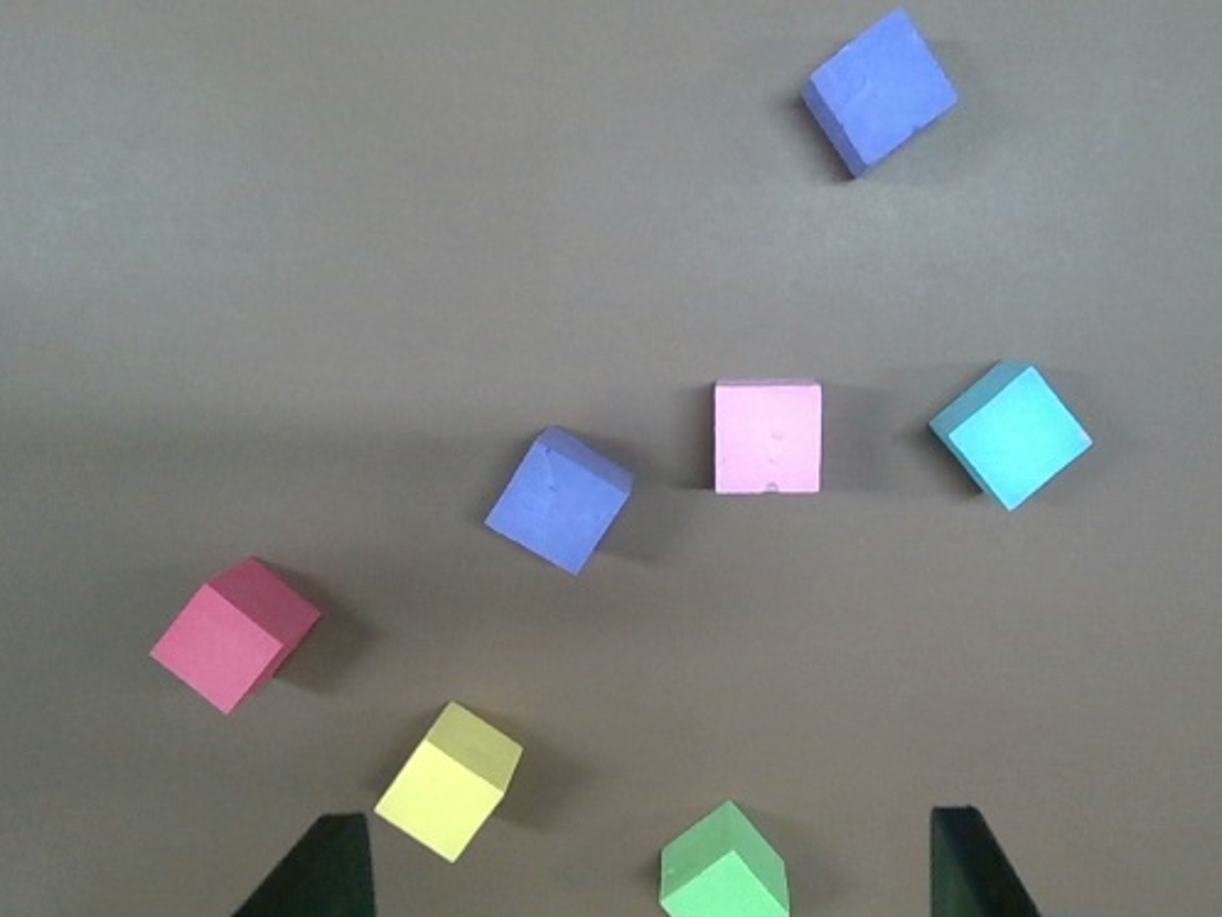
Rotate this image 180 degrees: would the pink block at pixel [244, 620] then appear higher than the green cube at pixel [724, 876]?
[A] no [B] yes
[A]
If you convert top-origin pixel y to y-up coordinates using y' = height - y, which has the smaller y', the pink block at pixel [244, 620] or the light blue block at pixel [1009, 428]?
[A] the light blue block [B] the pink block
[B]
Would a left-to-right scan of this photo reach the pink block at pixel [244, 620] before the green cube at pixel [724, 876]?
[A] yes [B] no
[A]
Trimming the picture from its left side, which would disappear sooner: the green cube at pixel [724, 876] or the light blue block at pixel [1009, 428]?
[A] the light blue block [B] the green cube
[B]
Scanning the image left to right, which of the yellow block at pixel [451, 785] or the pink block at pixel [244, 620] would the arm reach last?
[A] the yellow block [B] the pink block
[A]
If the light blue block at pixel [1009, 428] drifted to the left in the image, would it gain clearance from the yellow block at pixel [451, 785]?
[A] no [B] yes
[A]
